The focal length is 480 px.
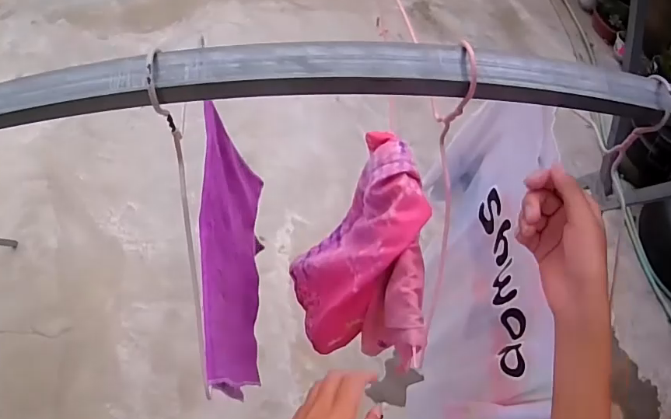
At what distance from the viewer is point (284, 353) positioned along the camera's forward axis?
1.387 meters

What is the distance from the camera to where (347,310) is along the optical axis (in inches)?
21.83

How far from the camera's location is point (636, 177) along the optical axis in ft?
6.345

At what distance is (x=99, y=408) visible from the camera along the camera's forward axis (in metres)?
1.277

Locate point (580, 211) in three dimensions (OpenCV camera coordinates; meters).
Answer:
(0.183, -0.005, 0.322)

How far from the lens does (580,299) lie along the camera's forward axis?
317 mm

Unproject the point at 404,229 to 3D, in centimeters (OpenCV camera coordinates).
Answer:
(6.7, 1.8, 46.0)

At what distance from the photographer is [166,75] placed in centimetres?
25.1

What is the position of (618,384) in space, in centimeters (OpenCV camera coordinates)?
(104.1, 55.8, 141.0)

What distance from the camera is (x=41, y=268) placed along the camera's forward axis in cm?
149.2

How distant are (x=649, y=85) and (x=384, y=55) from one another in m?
0.207

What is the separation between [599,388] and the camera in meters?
0.307

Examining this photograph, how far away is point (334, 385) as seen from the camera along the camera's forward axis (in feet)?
1.266

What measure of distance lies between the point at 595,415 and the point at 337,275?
32.4cm
